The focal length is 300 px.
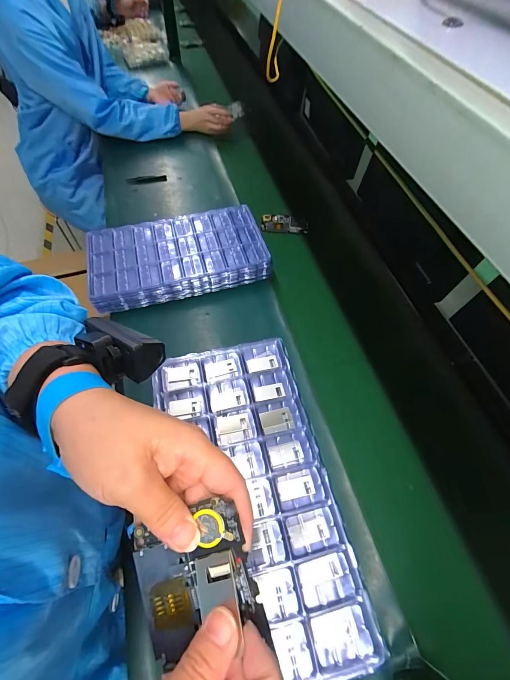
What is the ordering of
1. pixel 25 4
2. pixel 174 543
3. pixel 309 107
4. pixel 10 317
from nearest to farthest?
pixel 174 543, pixel 10 317, pixel 25 4, pixel 309 107

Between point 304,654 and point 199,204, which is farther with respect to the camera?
point 199,204

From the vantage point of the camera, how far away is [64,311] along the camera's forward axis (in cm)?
24.9

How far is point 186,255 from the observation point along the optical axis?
69.3cm

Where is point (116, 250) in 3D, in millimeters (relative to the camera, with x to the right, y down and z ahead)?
(-317, -205, 696)

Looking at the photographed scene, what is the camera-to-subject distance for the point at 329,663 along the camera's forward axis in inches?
12.10

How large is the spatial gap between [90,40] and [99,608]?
1.45m

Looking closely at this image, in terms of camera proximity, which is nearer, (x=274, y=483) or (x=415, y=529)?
(x=274, y=483)

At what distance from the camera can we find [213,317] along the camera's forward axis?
0.67m

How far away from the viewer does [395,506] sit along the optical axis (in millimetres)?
587

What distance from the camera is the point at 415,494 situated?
586 millimetres

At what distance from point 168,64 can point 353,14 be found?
1459mm

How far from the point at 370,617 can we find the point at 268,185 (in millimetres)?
1105

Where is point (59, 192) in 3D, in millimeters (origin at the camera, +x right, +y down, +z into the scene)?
(-697, -526, 1078)

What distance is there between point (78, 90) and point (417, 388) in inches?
47.86

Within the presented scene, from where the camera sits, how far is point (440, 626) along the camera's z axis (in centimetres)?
46.0

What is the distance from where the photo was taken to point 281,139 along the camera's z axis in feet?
3.14

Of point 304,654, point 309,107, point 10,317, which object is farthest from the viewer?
point 309,107

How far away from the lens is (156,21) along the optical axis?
154.4 centimetres

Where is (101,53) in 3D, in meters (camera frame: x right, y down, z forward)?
(-0.548, -1.021, 1.082)

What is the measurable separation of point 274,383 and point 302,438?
90mm

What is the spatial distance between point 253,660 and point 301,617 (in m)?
0.23
